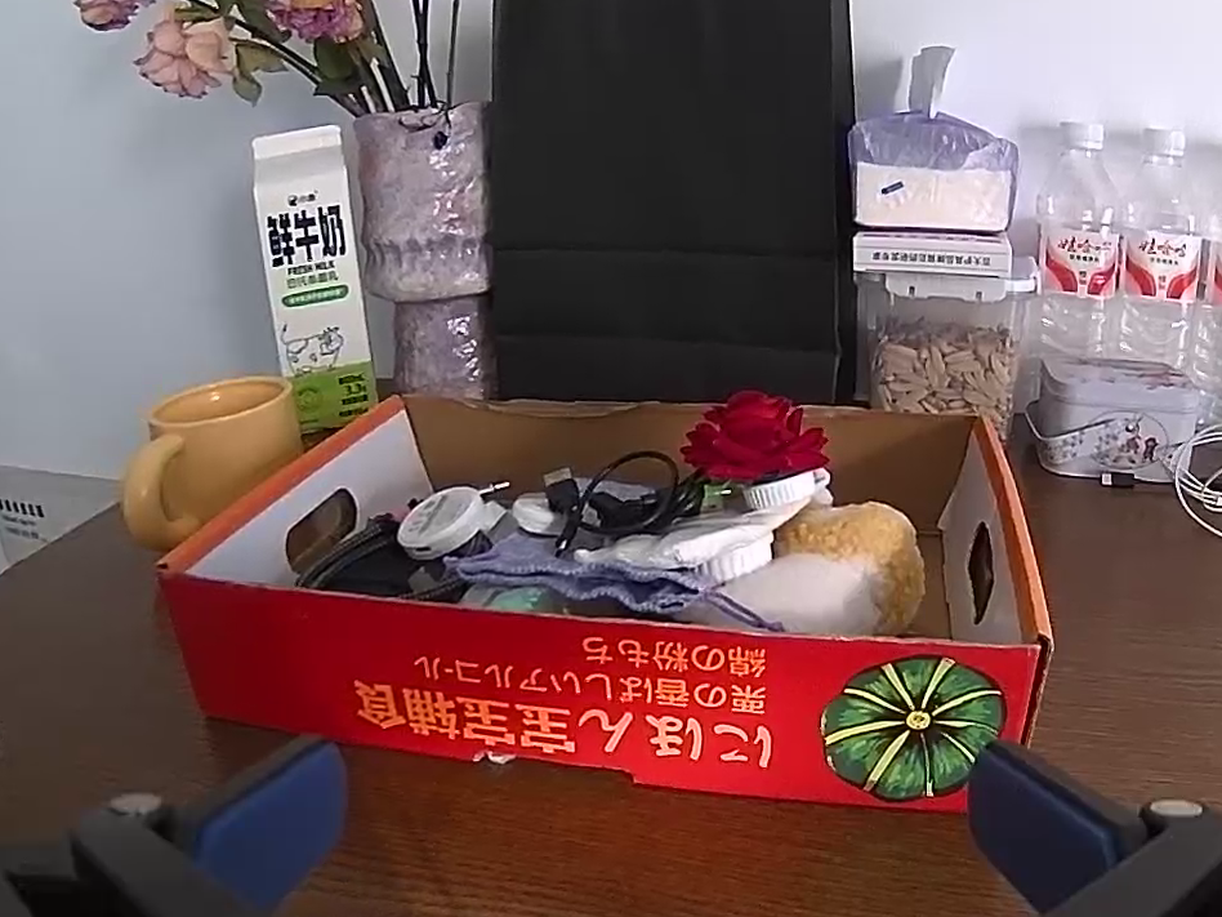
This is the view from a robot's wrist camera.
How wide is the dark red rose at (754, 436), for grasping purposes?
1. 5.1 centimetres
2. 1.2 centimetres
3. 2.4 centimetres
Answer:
1.
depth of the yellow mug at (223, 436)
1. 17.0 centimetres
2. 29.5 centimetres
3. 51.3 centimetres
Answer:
3.
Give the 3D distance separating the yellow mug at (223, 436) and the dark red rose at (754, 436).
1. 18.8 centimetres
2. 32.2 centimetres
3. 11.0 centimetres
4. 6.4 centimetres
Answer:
2.
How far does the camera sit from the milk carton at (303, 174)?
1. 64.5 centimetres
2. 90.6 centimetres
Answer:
1.
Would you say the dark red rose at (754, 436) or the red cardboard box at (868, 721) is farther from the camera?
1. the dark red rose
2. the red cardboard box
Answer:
1.
